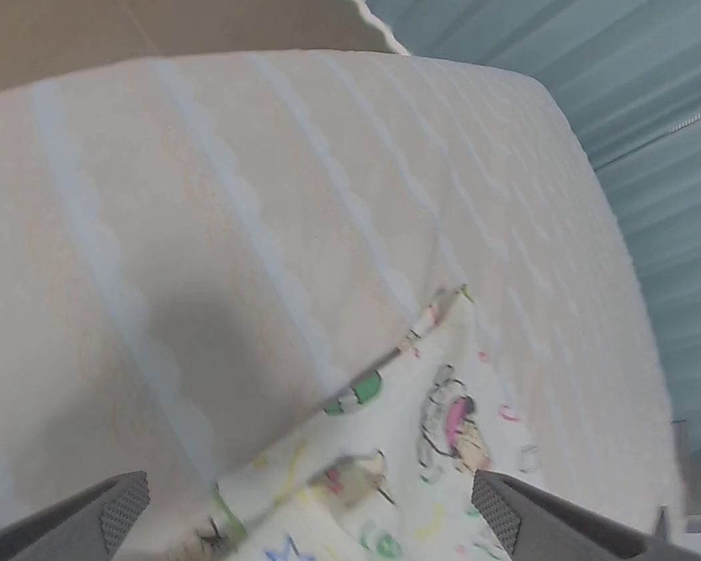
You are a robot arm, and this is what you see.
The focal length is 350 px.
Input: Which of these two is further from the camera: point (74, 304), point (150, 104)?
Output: point (150, 104)
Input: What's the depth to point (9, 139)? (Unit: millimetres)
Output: 111
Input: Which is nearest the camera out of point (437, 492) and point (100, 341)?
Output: point (100, 341)
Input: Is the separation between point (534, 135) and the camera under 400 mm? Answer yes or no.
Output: no
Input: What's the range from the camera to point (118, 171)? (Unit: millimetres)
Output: 141
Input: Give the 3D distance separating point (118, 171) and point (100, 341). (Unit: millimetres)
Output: 82
